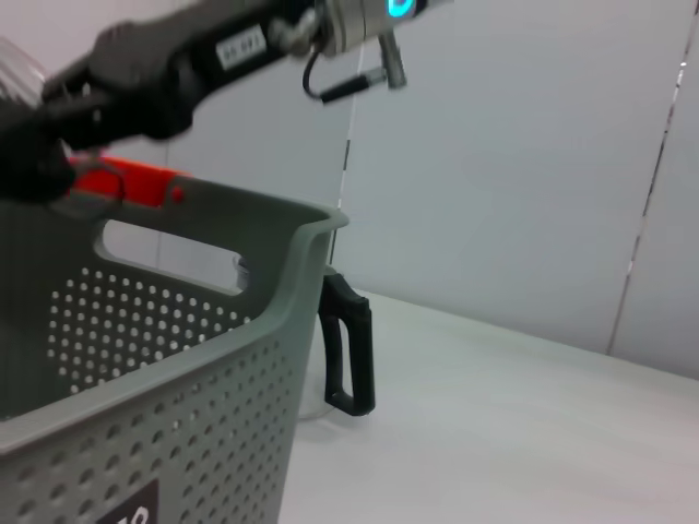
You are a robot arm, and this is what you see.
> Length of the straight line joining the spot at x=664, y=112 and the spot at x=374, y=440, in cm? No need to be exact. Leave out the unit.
54
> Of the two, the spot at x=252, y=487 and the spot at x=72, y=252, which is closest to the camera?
spot at x=252, y=487
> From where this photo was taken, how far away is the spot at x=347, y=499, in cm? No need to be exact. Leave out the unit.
43
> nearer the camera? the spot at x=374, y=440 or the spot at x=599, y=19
spot at x=374, y=440
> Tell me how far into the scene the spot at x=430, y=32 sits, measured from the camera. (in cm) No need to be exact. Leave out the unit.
84
